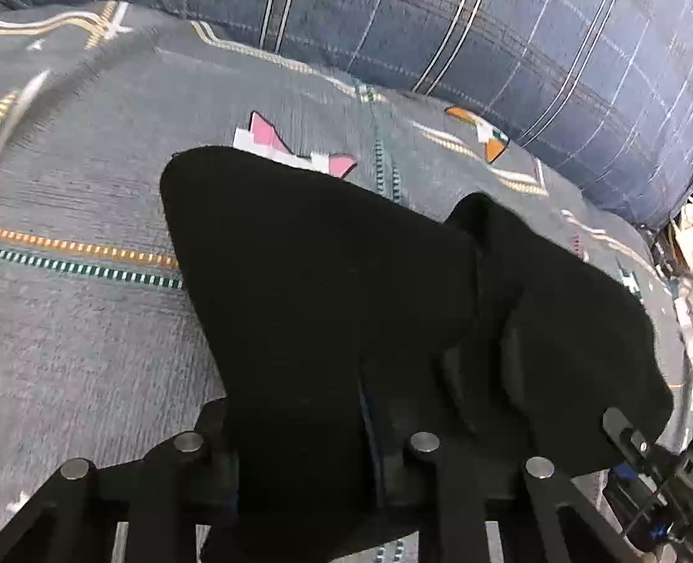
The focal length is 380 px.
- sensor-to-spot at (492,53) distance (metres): 0.300
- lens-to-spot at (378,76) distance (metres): 0.315
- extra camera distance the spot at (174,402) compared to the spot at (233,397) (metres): 0.032
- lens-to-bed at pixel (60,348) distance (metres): 0.117
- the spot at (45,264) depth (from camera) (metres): 0.124
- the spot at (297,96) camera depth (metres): 0.241
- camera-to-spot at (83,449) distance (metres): 0.108
